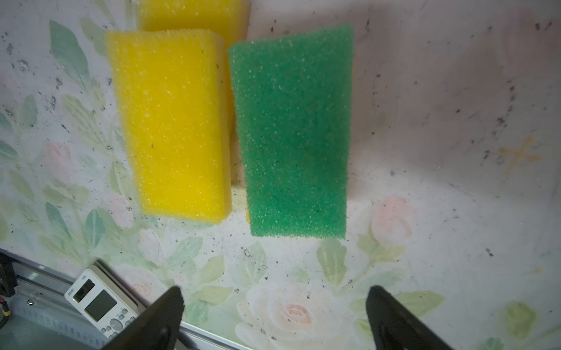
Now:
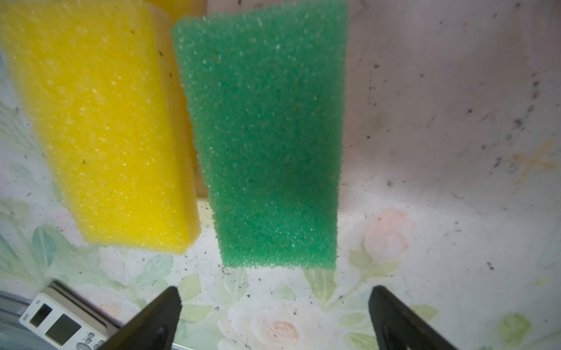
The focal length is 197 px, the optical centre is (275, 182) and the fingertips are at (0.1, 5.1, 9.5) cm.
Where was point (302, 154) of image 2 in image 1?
[319, 139]
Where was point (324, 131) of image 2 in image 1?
[336, 121]
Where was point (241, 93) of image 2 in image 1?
[274, 93]
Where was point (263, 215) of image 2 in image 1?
[286, 190]
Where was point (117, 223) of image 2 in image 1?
[169, 196]
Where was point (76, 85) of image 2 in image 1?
[157, 88]
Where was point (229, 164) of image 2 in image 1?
[262, 147]
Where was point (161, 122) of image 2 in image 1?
[214, 115]
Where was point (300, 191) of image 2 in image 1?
[316, 169]
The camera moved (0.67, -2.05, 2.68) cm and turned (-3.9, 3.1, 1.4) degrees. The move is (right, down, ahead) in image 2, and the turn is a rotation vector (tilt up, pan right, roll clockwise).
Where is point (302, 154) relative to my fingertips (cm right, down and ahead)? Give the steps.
Same point in image 1: (319, 139)
Lens distortion: small
Corrected for the turn = (319, 139) rotated by (3.9, -3.1, -1.4) degrees = (307, 124)
Shift in y = 124 - 154 = -30 px
Pixels from centre = 124 - 182 = -58 px
Depth = (focal length · move down - pixels from centre · move ahead) / shift = (197 · (-2.05) - (-58) · 2.68) / (-30) = (-403.85 - (-155.44)) / (-30) = -248.41 / (-30) = 8.3 cm
Right of the camera = (x - centre x) · depth / focal length = (302 - 275) · 8.3 / 197 = 1.1 cm
Down from the camera = (y - centre y) · depth / focal length = (154 - 182) · 8.3 / 197 = -1.2 cm
Offset = (right, down, depth) - fingertips = (1.1, -1.2, 8.3) - (0.1, 5.1, 9.5) = (1.0, -6.3, -1.2) cm
Between the fingers? no
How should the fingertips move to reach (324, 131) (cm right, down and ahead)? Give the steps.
Same point in image 1: (336, 121)
Lens distortion: small
Corrected for the turn = (336, 121) rotated by (3.9, -3.1, -1.4) degrees = (324, 106)
Shift in y = 106 - 131 = -25 px
Pixels from centre = 106 - 182 = -76 px
Depth = (focal length · move down - pixels from centre · move ahead) / shift = (197 · (-2.05) - (-76) · 2.68) / (-25) = (-403.85 - (-203.68)) / (-25) = -200.17 / (-25) = 8.0 cm
Right of the camera = (x - centre x) · depth / focal length = (324 - 275) · 8.0 / 197 = 2.0 cm
Down from the camera = (y - centre y) · depth / focal length = (131 - 182) · 8.0 / 197 = -2.1 cm
Offset = (right, down, depth) - fingertips = (2.0, -2.1, 8.0) - (0.1, 5.1, 9.5) = (1.9, -7.2, -1.5) cm
Between the fingers? no
